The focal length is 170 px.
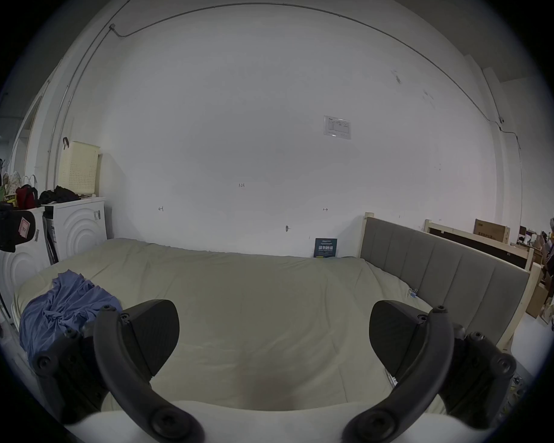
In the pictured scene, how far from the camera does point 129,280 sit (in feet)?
1.82

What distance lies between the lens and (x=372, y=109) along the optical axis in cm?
109.6

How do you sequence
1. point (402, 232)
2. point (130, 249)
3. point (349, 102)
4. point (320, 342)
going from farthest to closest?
1. point (349, 102)
2. point (130, 249)
3. point (402, 232)
4. point (320, 342)

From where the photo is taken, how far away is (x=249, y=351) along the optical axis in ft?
1.22

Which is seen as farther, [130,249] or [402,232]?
[130,249]

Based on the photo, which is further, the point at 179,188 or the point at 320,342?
the point at 179,188

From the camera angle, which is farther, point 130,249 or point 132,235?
point 132,235

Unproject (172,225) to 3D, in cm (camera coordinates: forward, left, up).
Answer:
(115.2, 80.0, -2.8)

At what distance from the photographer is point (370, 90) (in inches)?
41.78

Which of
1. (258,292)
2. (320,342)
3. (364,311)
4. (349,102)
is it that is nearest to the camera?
(320,342)

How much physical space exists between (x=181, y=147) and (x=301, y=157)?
89.5 cm

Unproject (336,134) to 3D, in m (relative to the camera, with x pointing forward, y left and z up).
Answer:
(1.130, -0.447, 0.651)

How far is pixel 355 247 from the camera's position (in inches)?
50.08

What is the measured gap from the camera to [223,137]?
108.4 centimetres

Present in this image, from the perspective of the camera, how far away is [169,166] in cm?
108.4

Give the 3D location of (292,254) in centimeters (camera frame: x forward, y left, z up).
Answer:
(124.5, -11.6, -24.3)

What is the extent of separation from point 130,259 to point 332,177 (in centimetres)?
144.2

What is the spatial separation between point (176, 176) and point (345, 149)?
1276mm

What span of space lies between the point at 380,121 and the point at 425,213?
99.7cm

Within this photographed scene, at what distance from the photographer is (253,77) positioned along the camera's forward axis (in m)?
1.01

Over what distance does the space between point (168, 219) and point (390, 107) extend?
2.12 m

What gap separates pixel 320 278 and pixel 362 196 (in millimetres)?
765

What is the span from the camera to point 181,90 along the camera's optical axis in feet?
3.22
